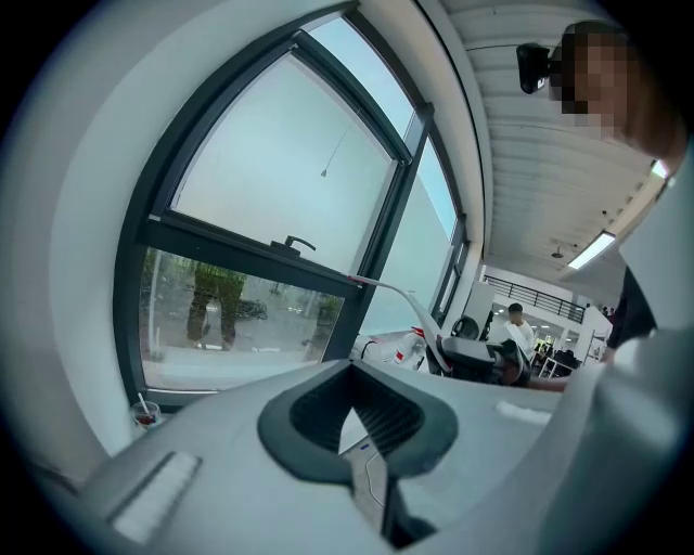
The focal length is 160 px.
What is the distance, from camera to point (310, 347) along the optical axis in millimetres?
854

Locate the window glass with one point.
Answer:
(271, 163)

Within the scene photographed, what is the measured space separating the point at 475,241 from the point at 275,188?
3.62 m

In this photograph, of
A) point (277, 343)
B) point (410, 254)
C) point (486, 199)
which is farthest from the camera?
point (486, 199)

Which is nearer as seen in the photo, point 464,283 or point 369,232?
point 369,232

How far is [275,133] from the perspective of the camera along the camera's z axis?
0.42 meters

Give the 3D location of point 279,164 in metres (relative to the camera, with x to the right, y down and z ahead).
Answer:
(-0.242, -0.393, 0.470)

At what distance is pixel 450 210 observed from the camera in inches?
74.42

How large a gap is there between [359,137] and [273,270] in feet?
2.39

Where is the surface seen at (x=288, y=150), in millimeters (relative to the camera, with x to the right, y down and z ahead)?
(-215, -455, 473)

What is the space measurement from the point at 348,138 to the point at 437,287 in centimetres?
217.5

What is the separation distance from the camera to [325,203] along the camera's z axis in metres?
0.64

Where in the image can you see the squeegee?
[383, 285]

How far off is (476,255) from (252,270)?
3718mm

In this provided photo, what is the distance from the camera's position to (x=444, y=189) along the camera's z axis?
156.7 centimetres

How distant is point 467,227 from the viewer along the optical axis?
95.48 inches

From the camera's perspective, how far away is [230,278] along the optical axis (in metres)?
0.49

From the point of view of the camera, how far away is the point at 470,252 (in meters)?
2.88

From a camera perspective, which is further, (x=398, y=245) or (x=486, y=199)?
(x=486, y=199)
